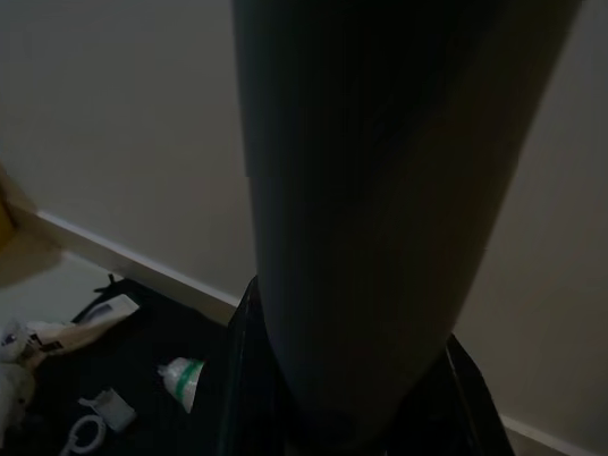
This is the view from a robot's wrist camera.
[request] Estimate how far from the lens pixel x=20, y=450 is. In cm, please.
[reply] About 61.8 centimeters from the camera.
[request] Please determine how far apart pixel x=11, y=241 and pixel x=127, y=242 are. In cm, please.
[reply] Around 32.6 centimeters.
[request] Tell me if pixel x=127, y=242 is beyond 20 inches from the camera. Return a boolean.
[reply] true
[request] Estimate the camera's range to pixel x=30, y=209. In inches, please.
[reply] That's 35.1 inches.
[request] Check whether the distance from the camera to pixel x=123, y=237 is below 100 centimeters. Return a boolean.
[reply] true
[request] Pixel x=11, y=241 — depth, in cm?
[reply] Somewhere near 93.8 centimeters.
